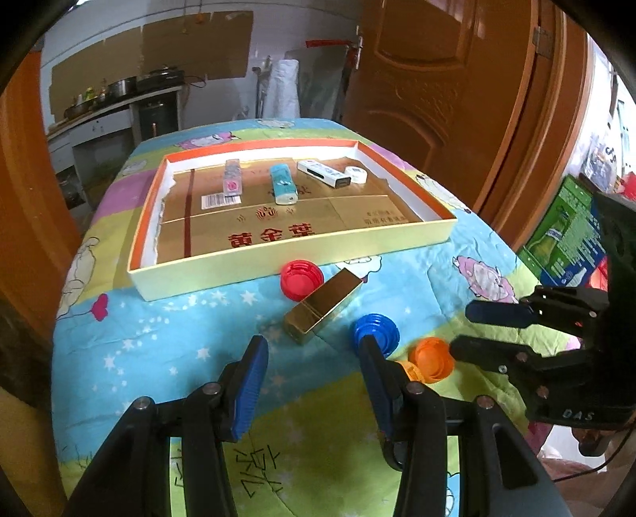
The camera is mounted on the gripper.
### how far apart point <150, 436> and point <303, 77>
I need it in mm.
2195

### Compute the depth of point <303, 77> in camera coordinates. I need it in mm.
1475

### Distance from camera: which is greater, point <476, 164> or point <206, 369>?
point <476, 164>

### At what distance from the camera does point <150, 436> appear in mm?
50

### Can you tell me whether point <158, 377> or point <380, 484> is closer to the camera?
point <380, 484>

### What distance is point <511, 364> from the camera at in mm?
96

